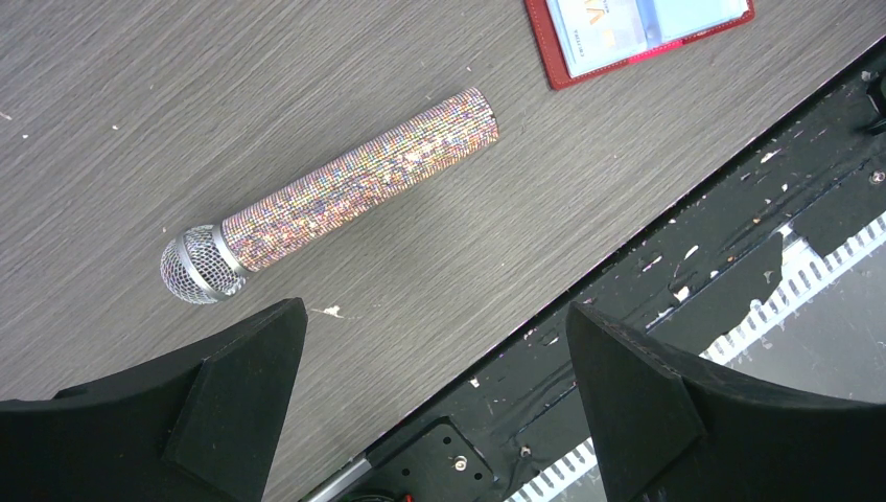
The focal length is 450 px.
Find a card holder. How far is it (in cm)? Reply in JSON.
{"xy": [561, 81], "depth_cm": 31.8}
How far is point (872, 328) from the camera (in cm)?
37.5
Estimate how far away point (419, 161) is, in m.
0.283
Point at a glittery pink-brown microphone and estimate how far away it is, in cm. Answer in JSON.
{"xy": [216, 253], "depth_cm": 27.2}
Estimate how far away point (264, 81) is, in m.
0.302
